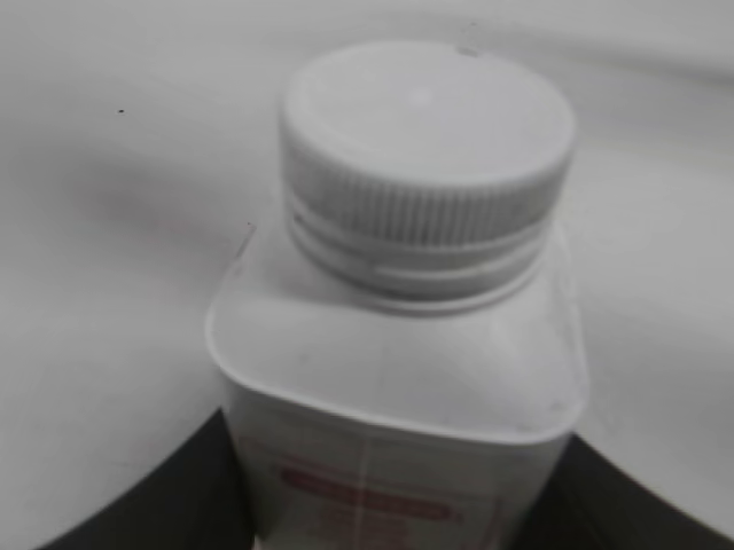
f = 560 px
Operator: How far does the spot at pixel column 690, row 490 lie from the point of view of this shot in m? Round it.
Robot: ~0.16 meters.
Operator: Is the spot at pixel column 703, row 114 at a shallower depth than the spot at pixel column 195, row 242? Answer yes or no.
Robot: No.
Operator: The spot at pixel column 421, row 32 is how far from the camera in m? Round it.
Robot: ~0.36 meters.
Operator: Camera distance of the spot at pixel column 674, row 133 in m? Round it.
Robot: ~0.30 meters.
Operator: What's the range from the camera to the spot at pixel column 119, row 198 in m? Round it.
Robot: ~0.22 meters.
Operator: Quick one: depth of the spot at pixel column 623, row 257 in m? Round it.
Robot: ~0.23 meters.
